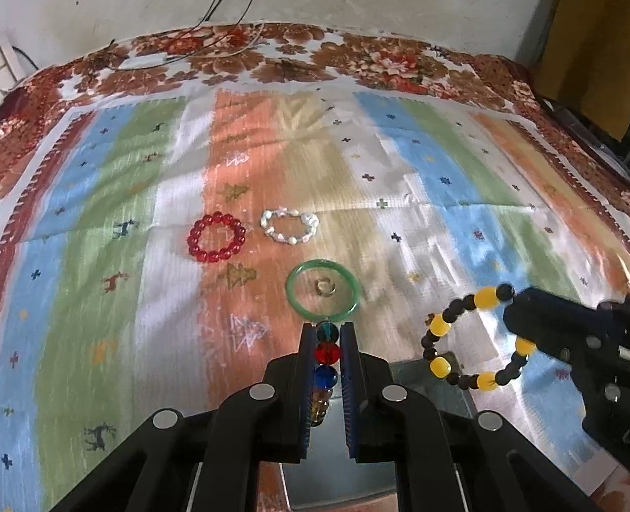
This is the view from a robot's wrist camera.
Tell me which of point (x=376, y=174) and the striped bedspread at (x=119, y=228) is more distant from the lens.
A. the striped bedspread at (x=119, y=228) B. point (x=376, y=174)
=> B
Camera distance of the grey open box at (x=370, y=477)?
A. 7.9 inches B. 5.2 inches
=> A
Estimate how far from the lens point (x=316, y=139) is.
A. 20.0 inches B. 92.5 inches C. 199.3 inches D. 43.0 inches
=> A
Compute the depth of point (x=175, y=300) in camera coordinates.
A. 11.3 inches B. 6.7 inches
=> A
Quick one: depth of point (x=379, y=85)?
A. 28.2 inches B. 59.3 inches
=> A
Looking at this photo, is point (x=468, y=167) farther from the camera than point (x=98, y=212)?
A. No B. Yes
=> B
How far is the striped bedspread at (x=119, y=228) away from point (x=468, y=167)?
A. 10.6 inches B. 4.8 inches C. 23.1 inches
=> C
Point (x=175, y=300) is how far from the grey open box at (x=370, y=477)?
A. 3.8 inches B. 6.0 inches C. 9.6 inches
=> C
